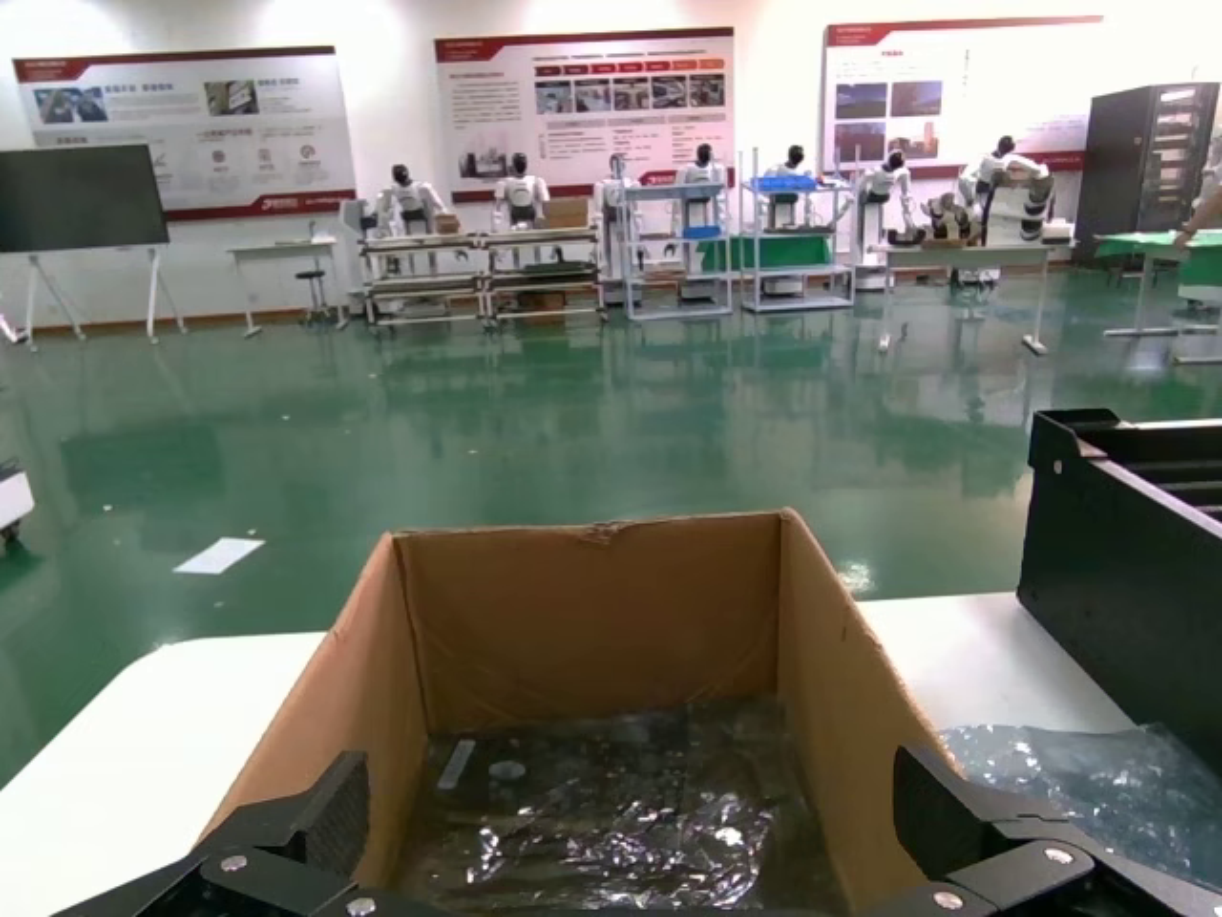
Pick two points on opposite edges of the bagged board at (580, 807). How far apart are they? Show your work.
Actual size ≈ 21.7 cm
Edges: (417, 810), (805, 803)
Apparent size = sqrt((805 - 417)^2 + (810 - 803)^2) = 388 px
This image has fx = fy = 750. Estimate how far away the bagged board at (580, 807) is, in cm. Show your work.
Distance = focal length * actual size / apparent size = 750 * 21.7 / 388 = 41.9 cm
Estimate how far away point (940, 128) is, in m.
6.597
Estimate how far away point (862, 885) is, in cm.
33.8
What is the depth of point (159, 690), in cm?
55.7
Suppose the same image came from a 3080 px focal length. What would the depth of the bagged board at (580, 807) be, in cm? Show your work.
Distance = focal length * actual size / apparent size = 3080 * 21.7 / 388 = 172.3 cm
